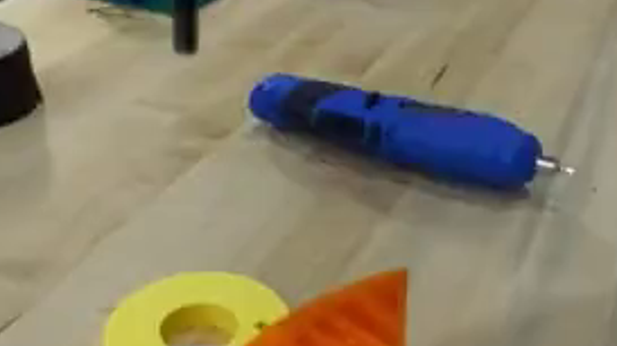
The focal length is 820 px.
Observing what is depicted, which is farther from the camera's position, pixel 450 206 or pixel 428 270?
pixel 450 206

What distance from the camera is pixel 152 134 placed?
599 millimetres

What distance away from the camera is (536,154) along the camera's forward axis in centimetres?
51.7

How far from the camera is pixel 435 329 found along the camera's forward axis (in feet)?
1.373

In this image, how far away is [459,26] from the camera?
2.611 ft

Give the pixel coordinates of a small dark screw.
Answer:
(184, 5)

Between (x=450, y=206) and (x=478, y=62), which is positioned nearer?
(x=450, y=206)

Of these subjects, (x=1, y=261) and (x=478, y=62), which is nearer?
(x=1, y=261)

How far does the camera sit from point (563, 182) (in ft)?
1.804

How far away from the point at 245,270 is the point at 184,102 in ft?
0.707

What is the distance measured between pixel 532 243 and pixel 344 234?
0.114m

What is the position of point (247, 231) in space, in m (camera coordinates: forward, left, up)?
(0.496, 0.036, -0.035)

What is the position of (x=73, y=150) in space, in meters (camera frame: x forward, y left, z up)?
(0.578, 0.157, 0.014)

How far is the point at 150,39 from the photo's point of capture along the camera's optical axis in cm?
74.4

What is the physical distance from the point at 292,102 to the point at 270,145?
0.035 metres

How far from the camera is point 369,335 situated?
164mm

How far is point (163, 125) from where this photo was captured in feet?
1.997

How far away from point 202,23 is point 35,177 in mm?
280
